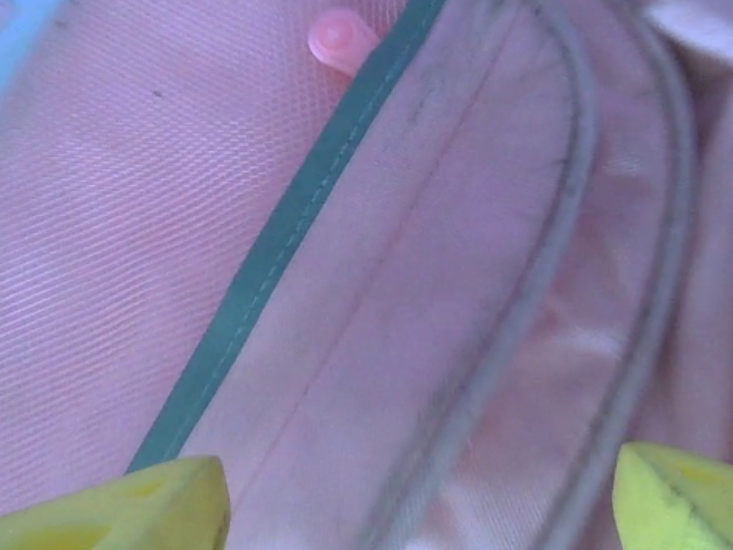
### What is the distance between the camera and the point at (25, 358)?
around 15.8 cm

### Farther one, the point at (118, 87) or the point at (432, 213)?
the point at (118, 87)

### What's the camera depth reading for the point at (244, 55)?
around 15.8 cm

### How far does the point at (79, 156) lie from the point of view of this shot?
around 16.4 cm

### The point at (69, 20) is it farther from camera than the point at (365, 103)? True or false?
true

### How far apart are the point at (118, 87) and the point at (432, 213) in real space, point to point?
around 9.3 cm

